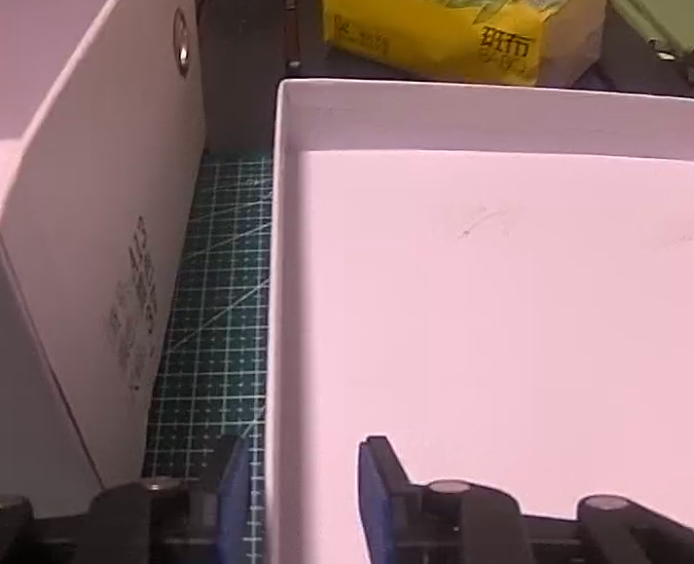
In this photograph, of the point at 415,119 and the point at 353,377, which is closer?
the point at 353,377

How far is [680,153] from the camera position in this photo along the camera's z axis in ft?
1.06

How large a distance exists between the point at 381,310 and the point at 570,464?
84mm

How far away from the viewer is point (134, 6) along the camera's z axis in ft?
0.65

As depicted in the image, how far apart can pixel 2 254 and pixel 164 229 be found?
0.13m

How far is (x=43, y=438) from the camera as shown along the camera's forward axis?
5.67 inches

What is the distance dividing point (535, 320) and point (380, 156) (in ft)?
0.36

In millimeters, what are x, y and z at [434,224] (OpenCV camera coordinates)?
(34, -22, 284)

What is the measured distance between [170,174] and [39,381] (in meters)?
0.14

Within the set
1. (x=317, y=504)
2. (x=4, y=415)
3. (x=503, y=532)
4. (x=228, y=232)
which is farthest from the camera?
(x=228, y=232)

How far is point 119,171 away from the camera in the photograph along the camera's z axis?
0.19 metres

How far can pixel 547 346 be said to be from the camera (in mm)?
240

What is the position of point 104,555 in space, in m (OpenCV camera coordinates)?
(-0.027, 0.031, 0.074)

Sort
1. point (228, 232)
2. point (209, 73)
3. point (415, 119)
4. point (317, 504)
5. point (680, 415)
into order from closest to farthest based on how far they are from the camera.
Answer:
1. point (317, 504)
2. point (680, 415)
3. point (228, 232)
4. point (415, 119)
5. point (209, 73)

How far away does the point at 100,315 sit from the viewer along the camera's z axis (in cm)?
16.7

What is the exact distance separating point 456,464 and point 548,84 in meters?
0.22

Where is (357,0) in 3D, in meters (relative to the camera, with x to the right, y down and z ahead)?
(0.007, -0.152, 0.373)

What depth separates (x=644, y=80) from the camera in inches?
15.46

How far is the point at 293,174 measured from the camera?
304mm

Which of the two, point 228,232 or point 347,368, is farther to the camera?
point 228,232

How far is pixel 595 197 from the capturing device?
0.30 metres

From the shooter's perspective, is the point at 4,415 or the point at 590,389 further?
the point at 590,389

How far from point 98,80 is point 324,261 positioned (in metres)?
0.12
